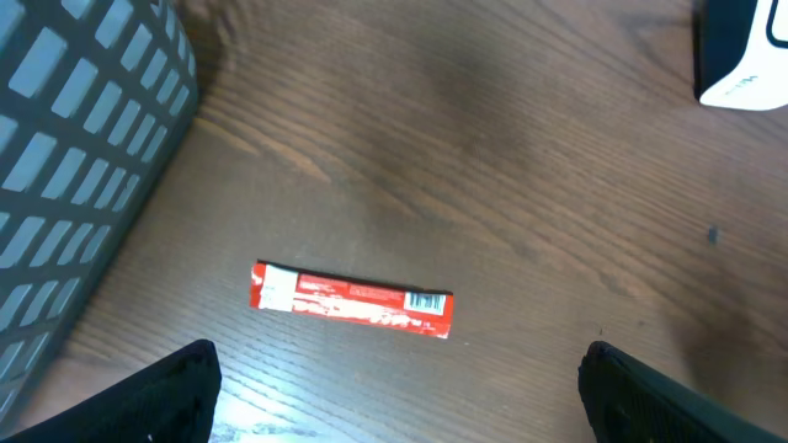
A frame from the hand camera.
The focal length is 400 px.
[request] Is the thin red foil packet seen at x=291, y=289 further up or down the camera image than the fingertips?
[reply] Up.
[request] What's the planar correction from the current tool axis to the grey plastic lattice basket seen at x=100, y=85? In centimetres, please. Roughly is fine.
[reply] 15 centimetres to the left, 5 centimetres up.
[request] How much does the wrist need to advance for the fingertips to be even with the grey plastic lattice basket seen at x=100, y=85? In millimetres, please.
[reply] About 133 millimetres.
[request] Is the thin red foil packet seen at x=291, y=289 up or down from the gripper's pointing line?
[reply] Down.
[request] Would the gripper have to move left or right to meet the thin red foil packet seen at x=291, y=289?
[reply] Left.
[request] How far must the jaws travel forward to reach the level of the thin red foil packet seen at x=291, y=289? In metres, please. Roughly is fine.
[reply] About 0.19 metres.
